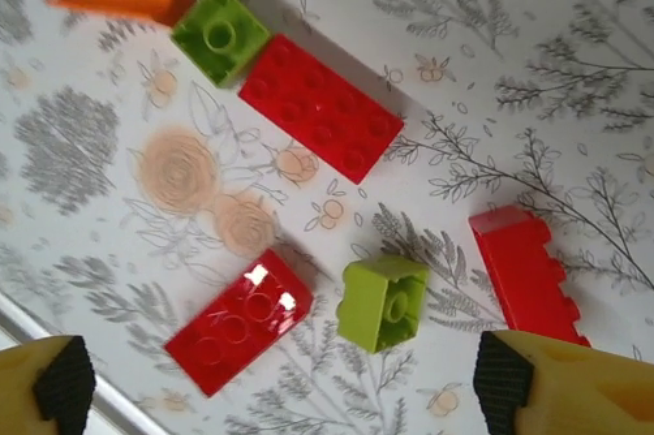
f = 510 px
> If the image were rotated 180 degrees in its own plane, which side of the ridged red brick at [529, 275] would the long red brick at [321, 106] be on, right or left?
Right.
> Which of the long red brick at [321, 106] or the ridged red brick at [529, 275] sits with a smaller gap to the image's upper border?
The long red brick.
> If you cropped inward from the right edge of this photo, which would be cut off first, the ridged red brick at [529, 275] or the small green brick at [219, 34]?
The ridged red brick.
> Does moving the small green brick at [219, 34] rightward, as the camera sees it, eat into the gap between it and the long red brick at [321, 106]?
Yes.
